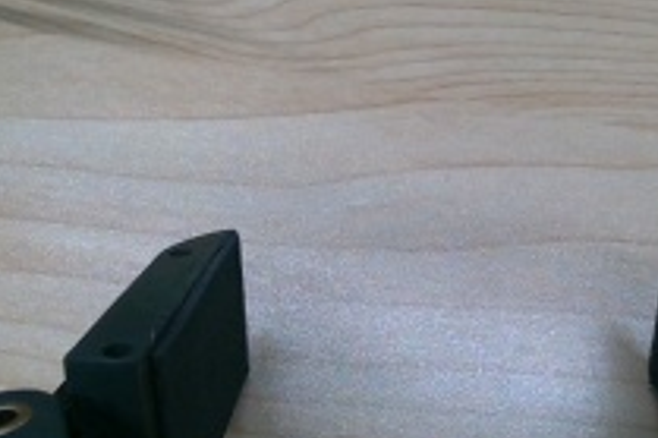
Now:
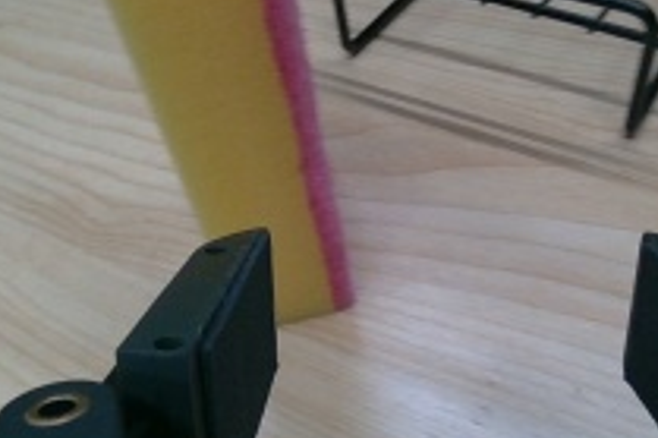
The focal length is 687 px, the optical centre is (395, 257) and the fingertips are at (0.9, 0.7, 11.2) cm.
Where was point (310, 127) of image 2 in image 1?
out of view
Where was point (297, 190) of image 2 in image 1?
out of view
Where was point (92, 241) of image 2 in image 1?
out of view
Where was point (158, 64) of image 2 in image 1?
out of view
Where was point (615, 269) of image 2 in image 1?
[107, 186]
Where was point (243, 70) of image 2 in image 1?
out of view
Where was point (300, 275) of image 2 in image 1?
out of view
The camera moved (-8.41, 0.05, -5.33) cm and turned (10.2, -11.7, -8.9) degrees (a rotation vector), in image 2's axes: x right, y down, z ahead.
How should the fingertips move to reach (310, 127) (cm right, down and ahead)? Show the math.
Same point in image 1: out of view, so can't triangulate
Depth ~ 13.6 cm
Right of the camera = (x - centre x) * depth / focal length = (310 - 395) * 13.6 / 687 = -1.7 cm
Down from the camera = (y - centre y) * depth / focal length = (127 - 257) * 13.6 / 687 = -2.6 cm
From the fingertips = (right, down, depth) - fingertips = (-1.7, -2.6, 13.6) - (0.9, 0.7, 11.2) = (-2.6, -3.3, 2.4) cm
Is that point where the fingertips would close? no
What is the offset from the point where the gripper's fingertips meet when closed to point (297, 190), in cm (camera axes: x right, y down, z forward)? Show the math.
Same point in image 1: out of view, so can't triangulate
Depth ~ 14.6 cm
Right of the camera = (x - centre x) * depth / focal length = (297 - 395) * 14.6 / 687 = -2.1 cm
Down from the camera = (y - centre y) * depth / focal length = (190 - 257) * 14.6 / 687 = -1.4 cm
From the fingertips = (right, down, depth) - fingertips = (-2.1, -1.4, 14.6) - (0.9, 0.7, 11.2) = (-3.0, -2.1, 3.4) cm
Is that point where the fingertips would close? no
